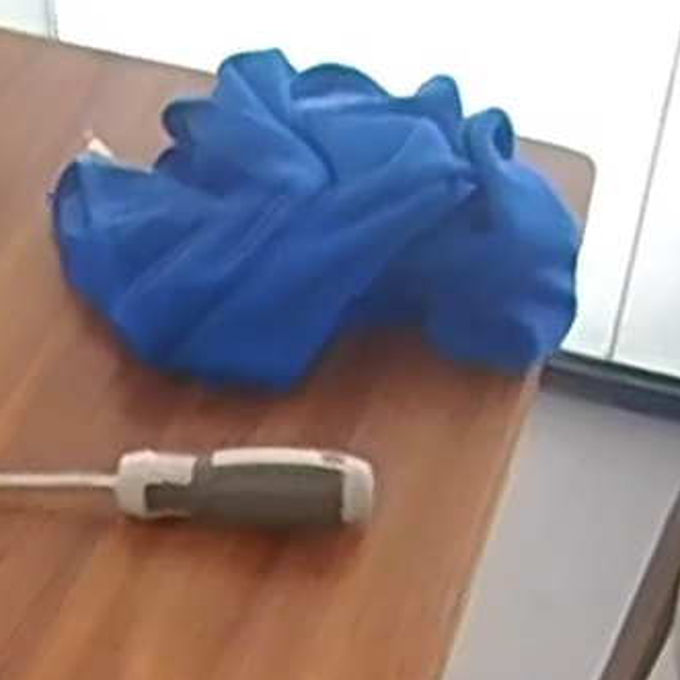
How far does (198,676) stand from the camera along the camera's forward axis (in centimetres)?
49.7

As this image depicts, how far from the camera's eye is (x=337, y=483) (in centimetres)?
54.2

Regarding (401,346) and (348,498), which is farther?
(401,346)

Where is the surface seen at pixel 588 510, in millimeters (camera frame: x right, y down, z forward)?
(255, 176, 1622)

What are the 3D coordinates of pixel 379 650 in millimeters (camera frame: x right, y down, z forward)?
(13, 103, 517)

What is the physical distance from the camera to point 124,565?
53.1 cm

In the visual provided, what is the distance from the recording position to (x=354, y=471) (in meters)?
0.544

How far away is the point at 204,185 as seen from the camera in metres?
0.656

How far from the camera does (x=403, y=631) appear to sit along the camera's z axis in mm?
523

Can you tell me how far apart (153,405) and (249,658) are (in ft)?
0.427

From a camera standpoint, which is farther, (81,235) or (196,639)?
(81,235)

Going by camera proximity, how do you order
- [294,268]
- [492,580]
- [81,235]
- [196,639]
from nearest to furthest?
1. [196,639]
2. [294,268]
3. [81,235]
4. [492,580]

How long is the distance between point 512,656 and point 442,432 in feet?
3.450

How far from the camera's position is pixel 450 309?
0.604 metres

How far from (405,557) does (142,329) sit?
0.139 meters

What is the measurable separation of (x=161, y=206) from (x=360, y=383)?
0.389 ft

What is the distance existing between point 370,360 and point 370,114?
111mm

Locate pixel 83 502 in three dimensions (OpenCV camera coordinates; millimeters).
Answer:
(-91, 58, 551)

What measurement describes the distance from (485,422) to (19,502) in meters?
0.179

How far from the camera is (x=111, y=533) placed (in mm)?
546

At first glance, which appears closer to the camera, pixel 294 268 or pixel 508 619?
pixel 294 268

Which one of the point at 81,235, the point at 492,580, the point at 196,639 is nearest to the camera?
the point at 196,639

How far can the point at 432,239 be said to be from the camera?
1.952ft
